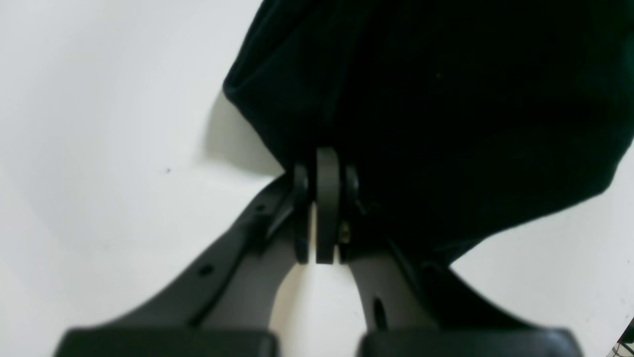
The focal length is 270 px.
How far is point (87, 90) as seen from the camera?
12.6 cm

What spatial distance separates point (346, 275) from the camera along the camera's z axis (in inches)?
5.25

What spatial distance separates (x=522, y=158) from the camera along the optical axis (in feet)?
0.399

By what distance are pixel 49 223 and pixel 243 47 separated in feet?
0.430

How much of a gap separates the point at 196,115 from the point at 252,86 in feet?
0.112

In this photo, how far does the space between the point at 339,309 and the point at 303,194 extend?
7.7cm

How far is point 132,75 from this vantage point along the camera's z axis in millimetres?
126

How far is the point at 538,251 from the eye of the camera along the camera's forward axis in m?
0.133

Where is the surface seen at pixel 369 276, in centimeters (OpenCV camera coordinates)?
(1.4, 2.9, 8.3)

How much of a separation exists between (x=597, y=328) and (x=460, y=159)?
0.119 metres

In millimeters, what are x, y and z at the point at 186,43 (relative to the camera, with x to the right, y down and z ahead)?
(-63, -64, 124)

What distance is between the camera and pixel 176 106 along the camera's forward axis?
0.127 m

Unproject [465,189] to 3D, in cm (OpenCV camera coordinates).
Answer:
(6.6, 0.4, 12.3)

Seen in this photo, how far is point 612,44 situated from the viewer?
11.9cm

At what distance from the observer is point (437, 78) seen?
115 millimetres

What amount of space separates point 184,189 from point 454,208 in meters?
0.128

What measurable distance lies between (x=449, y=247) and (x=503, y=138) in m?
0.056

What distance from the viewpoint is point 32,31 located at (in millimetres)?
124
